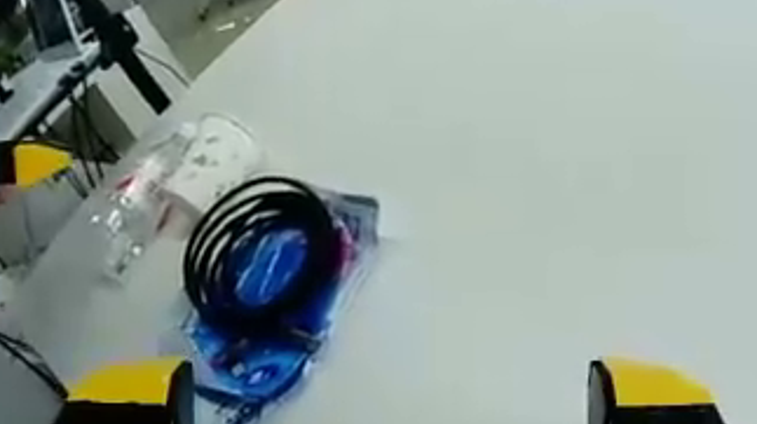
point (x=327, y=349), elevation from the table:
0 mm
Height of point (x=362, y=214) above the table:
23 mm
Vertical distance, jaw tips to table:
106 mm
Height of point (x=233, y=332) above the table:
28 mm
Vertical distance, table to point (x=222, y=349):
28 mm
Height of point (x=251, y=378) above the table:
17 mm
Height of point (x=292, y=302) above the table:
27 mm
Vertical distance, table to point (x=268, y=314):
28 mm
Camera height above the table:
222 mm
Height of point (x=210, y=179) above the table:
40 mm
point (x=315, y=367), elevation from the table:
0 mm
